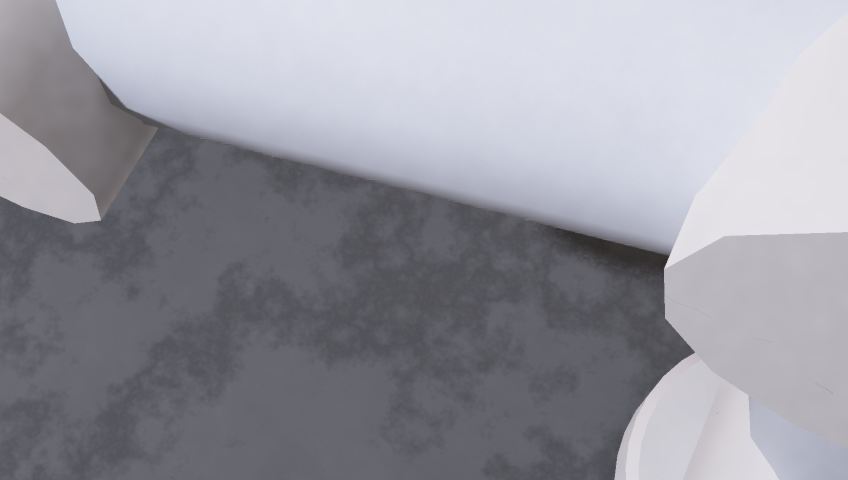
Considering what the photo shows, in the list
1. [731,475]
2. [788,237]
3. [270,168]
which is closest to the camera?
[788,237]

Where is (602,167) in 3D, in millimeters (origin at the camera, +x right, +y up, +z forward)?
(27, 11, 169)

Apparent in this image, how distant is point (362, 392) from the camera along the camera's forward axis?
0.45 m

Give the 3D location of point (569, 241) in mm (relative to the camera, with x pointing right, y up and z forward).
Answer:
(62, -1, 472)

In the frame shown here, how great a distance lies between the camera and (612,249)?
0.47 m

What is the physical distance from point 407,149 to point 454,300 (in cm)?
27.9

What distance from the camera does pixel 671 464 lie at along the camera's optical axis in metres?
0.40

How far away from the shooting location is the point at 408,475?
43.7 cm

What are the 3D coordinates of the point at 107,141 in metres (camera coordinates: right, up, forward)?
(-0.064, 0.020, 0.222)

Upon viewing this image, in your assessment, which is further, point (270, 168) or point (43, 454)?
point (270, 168)

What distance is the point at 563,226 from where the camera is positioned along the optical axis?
0.639 ft

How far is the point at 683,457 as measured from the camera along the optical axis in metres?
0.40

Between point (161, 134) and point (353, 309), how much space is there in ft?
0.39

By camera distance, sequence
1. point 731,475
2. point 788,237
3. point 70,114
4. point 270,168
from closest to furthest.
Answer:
point 788,237
point 70,114
point 731,475
point 270,168

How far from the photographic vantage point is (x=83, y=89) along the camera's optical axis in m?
0.21

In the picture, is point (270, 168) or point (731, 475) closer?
point (731, 475)

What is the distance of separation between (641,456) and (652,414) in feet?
0.05

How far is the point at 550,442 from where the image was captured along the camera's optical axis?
1.449 feet

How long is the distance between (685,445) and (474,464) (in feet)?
0.28

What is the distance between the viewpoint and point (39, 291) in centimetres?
46.6

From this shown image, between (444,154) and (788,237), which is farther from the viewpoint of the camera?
(444,154)

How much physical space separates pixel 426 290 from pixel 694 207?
30.7 cm

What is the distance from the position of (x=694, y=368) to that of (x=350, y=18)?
0.28m
